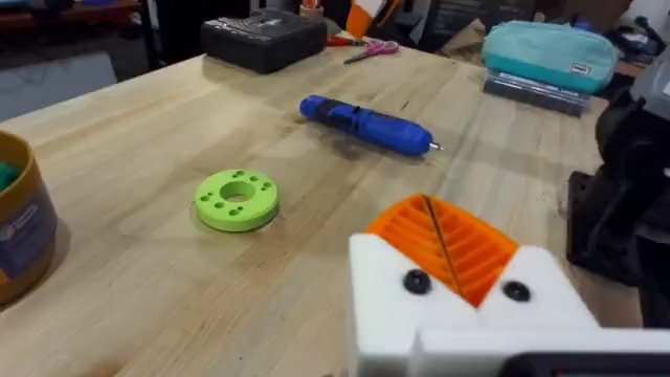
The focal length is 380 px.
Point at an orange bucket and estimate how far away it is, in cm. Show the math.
Pixel: (21, 230)
Endpoints: (29, 145), (29, 289)
Apparent size = 289 − 145 = 144 px
Physical size ≈ 11.7 cm
Distance from the camera = focal length × physical size ÷ apparent size = 380 × 11.7 ÷ 144 = 30.9 cm
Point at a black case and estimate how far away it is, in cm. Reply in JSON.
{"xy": [262, 38], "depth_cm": 70.2}
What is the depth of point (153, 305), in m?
0.315
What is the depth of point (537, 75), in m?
0.753
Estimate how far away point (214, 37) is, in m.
0.733
